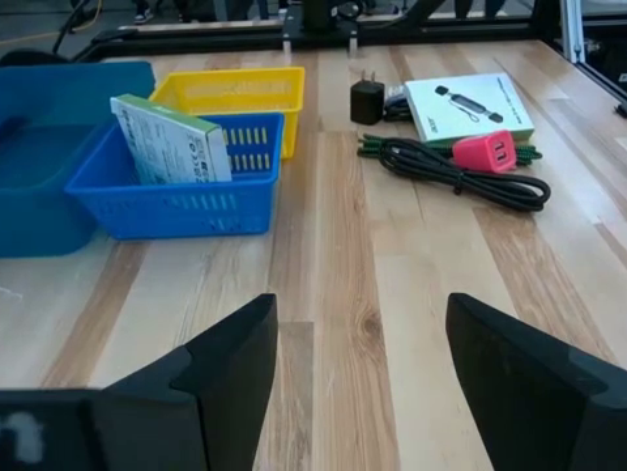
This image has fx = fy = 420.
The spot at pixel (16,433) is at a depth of 0.036 m.
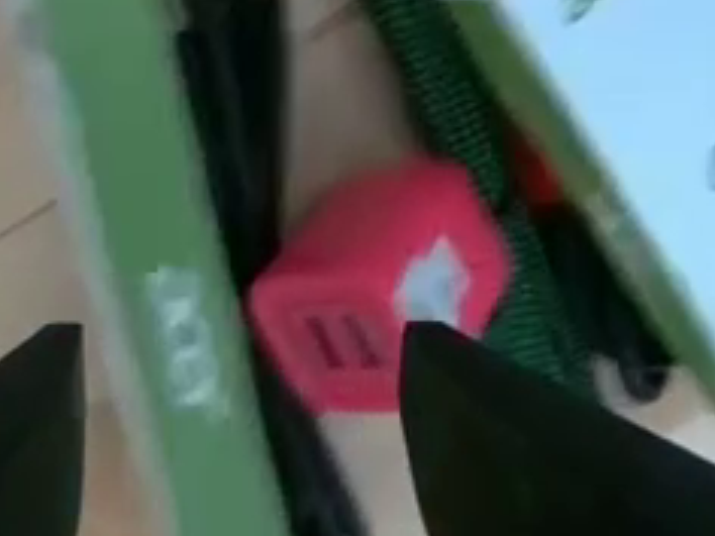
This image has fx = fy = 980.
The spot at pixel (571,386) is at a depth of 0.235 m.
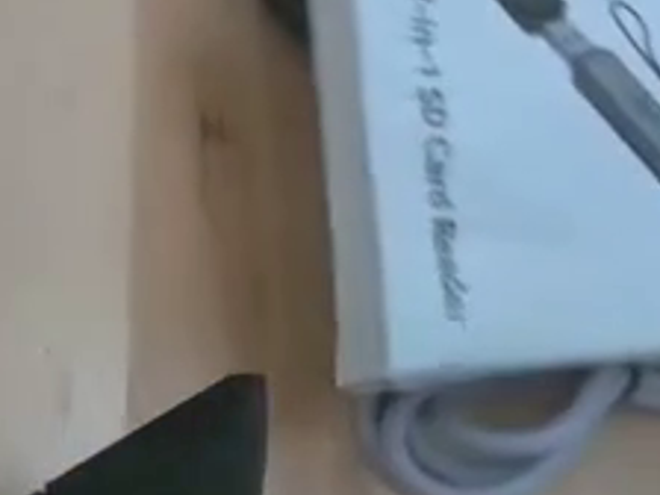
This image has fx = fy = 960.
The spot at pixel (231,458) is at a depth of 0.090 m.
